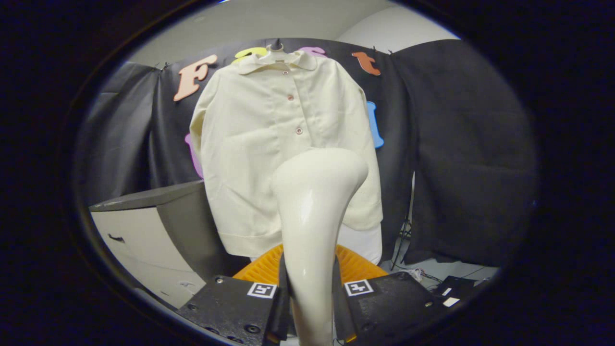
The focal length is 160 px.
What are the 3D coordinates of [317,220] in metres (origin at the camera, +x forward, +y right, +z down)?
(0.107, 0.005, 0.033)

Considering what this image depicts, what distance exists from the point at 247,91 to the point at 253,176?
235mm

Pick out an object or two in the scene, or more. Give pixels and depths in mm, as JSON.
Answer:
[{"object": "shirt", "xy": [259, 134], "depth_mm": 306}, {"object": "steamer", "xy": [314, 211], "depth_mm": 109}]

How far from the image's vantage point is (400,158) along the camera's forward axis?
80.5cm

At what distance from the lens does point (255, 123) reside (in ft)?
0.999

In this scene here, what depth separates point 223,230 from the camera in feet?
0.969

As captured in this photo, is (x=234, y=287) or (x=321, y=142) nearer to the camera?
(x=234, y=287)

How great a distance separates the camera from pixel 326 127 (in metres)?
0.344

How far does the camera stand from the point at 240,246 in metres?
0.297

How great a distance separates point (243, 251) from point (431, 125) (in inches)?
46.89

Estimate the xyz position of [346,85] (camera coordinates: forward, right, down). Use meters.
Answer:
(0.361, 0.102, -0.303)

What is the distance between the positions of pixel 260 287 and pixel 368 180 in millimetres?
347

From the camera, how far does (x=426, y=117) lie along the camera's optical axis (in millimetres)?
749

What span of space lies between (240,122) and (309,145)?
0.162m

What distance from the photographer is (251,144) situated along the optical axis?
0.303 m

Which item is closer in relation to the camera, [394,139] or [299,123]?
[299,123]

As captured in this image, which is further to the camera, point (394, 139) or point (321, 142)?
point (394, 139)

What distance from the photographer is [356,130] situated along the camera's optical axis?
36.0 cm
